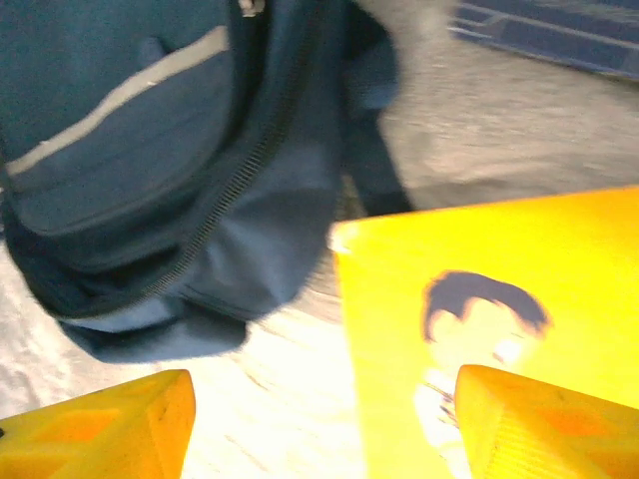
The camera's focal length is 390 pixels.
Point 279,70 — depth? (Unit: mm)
Roughly 143 mm.

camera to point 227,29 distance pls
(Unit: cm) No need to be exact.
Looks like 16 cm.

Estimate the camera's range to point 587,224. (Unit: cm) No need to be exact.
Approximately 14 cm.

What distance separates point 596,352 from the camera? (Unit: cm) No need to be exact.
14 cm.

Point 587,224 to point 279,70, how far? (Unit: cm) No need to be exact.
Roughly 13 cm in a straight line.

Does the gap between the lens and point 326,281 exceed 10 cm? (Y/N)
Y

